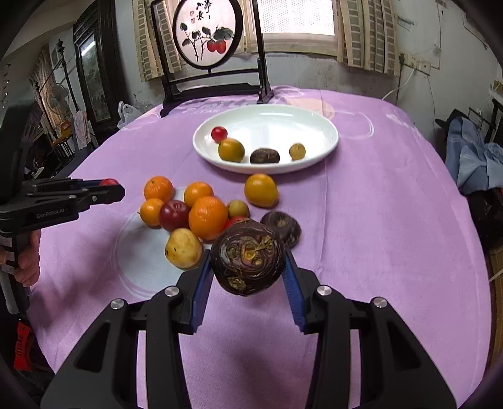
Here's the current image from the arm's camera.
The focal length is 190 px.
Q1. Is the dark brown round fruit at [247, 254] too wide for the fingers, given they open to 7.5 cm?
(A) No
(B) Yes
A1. A

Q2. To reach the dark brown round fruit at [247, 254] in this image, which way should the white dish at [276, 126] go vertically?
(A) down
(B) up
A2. A

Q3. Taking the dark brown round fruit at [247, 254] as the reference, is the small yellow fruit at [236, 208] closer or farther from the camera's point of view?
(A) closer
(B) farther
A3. B

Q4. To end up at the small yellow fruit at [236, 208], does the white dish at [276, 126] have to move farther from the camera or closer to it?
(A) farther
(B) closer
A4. B

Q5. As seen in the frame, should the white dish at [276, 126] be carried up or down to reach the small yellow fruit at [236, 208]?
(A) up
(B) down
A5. B

